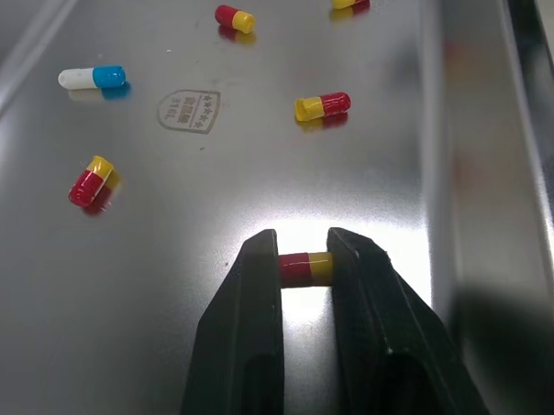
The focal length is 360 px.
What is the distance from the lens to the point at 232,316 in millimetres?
67

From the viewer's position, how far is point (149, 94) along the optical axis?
0.139m

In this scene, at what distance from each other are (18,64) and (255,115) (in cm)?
10.5

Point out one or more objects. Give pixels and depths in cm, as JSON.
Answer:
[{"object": "red-yellow capsule", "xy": [304, 267], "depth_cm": 9.6}]

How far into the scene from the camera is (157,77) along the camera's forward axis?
0.144 metres

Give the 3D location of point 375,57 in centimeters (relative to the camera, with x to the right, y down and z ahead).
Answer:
(3.8, -5.9, 14.0)

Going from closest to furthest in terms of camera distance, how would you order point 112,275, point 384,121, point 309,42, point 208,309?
point 208,309, point 112,275, point 384,121, point 309,42

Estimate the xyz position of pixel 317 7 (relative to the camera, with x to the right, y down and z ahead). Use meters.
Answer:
(0.018, -0.088, 0.158)

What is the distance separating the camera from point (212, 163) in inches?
4.80

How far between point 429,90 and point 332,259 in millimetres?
77

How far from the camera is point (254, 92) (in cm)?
13.6

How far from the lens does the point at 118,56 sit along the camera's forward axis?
5.93 inches

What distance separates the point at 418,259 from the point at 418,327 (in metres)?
0.043

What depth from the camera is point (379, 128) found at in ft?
0.406

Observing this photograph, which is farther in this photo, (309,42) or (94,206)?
(309,42)

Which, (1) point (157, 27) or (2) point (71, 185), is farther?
(1) point (157, 27)

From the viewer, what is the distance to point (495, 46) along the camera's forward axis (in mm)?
112

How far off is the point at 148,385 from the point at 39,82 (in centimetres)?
12.9
